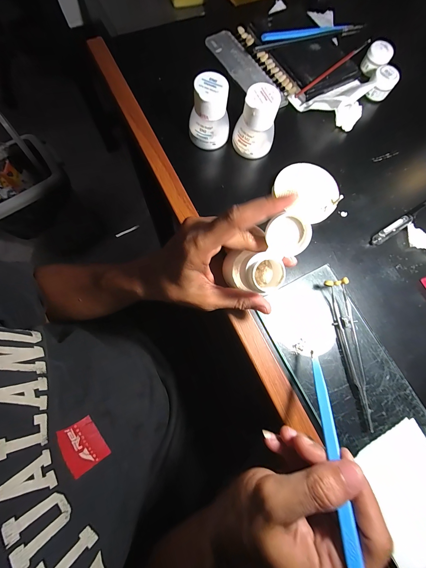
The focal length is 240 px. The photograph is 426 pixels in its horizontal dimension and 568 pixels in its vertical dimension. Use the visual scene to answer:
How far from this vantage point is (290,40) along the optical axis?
33.2 centimetres

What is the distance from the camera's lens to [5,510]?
160 mm

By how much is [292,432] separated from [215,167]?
323mm

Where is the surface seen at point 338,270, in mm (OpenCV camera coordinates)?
(145, -16, 278)

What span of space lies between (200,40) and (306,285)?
426mm

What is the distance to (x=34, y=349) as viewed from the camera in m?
0.249

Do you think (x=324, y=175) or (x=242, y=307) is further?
(x=324, y=175)

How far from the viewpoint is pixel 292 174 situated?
0.969ft

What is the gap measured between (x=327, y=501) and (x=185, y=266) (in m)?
0.190

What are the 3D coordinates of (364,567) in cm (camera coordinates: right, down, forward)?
(8.9, 16.7, 14.2)

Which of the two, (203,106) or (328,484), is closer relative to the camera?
(328,484)

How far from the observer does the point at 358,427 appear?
0.765ft

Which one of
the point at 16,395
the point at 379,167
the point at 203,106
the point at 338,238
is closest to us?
the point at 16,395

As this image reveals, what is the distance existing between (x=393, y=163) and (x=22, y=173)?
3.452 ft

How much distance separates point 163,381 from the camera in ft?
1.247

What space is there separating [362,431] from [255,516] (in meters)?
0.135

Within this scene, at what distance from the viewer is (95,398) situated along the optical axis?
0.290m

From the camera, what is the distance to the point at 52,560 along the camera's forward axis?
16.9 centimetres

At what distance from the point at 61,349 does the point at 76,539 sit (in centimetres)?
18.8

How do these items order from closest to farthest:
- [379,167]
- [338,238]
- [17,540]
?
[17,540]
[338,238]
[379,167]

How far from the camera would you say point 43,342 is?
0.265 meters

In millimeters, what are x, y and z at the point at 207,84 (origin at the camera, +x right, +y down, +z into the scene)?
(-6, -211, 255)

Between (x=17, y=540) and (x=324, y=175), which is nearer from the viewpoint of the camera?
(x=17, y=540)
